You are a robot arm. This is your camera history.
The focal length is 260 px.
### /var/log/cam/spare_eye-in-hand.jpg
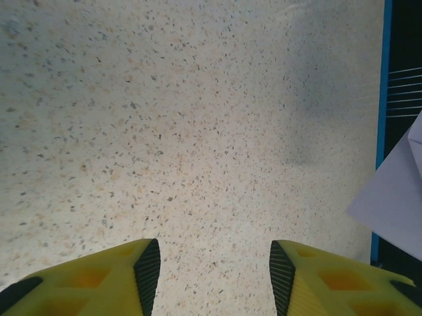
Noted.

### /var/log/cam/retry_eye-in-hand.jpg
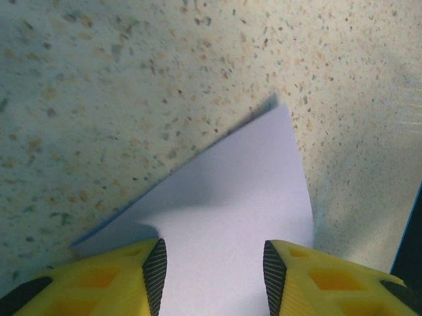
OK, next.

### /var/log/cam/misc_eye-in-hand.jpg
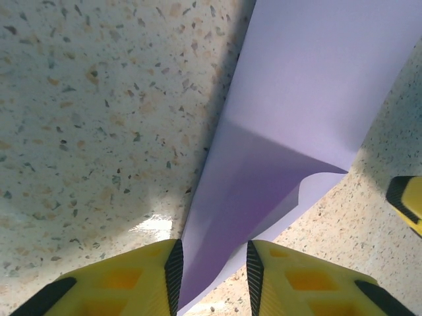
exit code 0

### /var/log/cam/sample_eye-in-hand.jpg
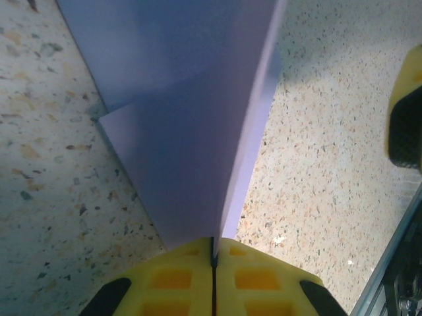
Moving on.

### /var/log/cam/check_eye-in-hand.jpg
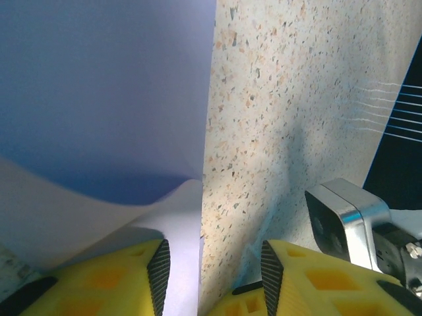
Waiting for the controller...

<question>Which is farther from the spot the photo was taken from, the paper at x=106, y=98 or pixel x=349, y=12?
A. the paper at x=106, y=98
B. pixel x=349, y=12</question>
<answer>B</answer>
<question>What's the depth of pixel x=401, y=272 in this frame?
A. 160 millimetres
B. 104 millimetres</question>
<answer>B</answer>
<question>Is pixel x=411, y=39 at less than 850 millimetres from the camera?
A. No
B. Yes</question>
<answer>B</answer>
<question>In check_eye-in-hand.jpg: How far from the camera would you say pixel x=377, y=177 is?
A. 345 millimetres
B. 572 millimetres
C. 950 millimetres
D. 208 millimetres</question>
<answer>B</answer>
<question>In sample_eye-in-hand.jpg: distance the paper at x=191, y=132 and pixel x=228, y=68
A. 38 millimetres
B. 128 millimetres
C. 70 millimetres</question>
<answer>A</answer>
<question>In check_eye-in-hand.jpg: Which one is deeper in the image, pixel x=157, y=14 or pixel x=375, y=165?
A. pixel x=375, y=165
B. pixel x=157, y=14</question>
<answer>A</answer>
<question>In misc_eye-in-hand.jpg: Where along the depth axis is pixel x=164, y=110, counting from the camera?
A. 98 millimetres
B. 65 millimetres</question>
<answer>A</answer>
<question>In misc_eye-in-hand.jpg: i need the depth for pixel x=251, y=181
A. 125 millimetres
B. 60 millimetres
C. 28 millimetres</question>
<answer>A</answer>
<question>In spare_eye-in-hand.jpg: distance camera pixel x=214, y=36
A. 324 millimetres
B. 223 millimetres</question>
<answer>B</answer>
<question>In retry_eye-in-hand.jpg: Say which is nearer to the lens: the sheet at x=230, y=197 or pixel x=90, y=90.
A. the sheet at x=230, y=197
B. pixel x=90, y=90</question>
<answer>B</answer>
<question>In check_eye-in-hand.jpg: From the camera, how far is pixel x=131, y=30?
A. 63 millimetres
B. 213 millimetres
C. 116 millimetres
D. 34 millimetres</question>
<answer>A</answer>
